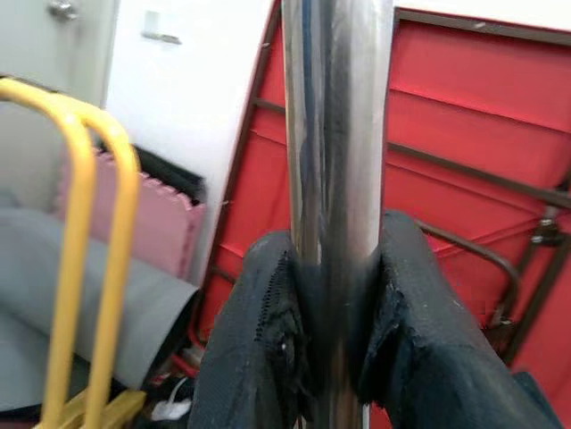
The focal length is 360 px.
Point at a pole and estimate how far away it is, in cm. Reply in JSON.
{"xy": [351, 125], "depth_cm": 6.2}
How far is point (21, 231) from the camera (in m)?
0.872
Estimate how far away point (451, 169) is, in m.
0.636
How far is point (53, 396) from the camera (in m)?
0.764
